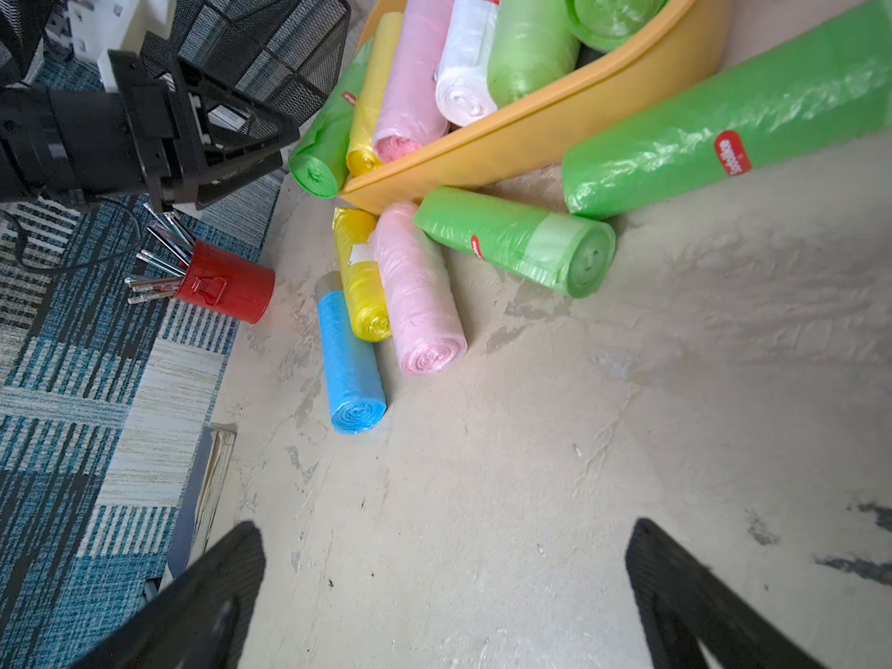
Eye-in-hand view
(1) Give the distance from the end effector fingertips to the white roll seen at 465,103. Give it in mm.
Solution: 250 mm
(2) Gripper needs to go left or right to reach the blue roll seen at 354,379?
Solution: Left
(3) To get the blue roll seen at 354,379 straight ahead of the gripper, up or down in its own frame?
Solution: Down
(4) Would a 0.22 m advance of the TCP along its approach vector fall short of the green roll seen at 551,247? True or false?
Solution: False
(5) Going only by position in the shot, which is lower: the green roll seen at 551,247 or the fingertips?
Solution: The fingertips
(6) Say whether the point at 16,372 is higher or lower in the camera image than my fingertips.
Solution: Higher
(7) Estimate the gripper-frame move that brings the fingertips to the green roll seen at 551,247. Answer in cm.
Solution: 5.8 cm right / 3.4 cm up / 14.3 cm forward
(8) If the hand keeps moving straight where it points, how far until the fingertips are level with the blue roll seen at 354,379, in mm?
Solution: 201 mm
